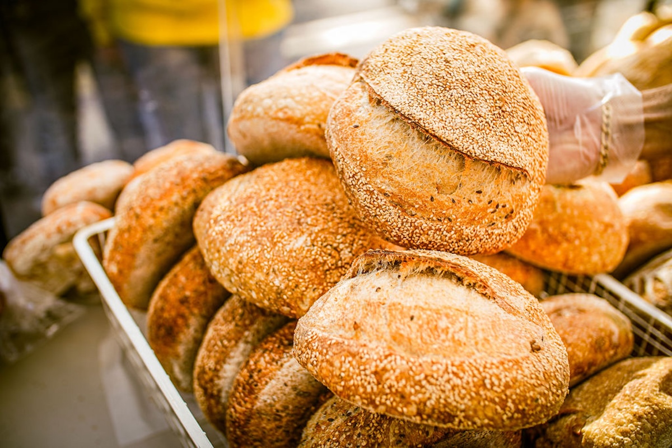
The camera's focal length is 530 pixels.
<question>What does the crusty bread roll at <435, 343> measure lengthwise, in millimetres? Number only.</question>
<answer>210</answer>
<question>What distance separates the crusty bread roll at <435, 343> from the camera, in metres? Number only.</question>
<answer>0.40</answer>
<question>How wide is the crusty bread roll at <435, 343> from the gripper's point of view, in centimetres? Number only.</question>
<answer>13</answer>
